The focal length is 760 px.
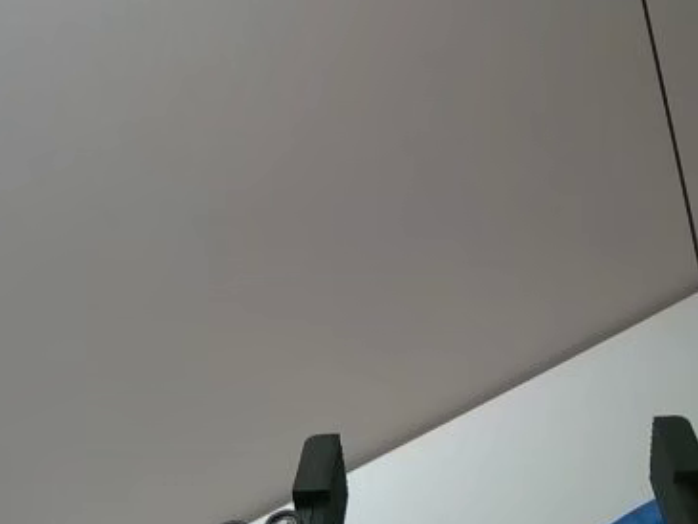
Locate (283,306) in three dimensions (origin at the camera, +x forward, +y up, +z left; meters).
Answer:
(0.554, -0.031, 0.045)

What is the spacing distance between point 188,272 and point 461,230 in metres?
0.20

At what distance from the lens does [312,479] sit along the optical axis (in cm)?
17.0

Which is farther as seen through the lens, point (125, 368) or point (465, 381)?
point (465, 381)

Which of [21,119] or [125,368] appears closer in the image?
[21,119]

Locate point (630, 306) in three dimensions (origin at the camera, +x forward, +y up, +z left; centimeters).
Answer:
(63.7, -4.0, -24.5)

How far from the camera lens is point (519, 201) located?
22.94 inches

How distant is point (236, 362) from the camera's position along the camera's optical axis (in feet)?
1.82

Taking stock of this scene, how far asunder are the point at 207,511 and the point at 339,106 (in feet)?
1.00

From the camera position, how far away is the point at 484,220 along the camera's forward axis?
0.58 meters

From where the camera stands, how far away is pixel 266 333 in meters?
0.56

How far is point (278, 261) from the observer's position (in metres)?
0.54

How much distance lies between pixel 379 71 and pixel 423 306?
0.595 feet

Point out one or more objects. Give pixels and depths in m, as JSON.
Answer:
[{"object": "grey wall", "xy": [226, 37], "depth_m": 0.501}]

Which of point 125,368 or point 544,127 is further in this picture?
point 544,127

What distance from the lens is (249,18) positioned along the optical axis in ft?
1.64

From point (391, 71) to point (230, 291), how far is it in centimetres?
19.1

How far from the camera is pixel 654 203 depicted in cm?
61.6
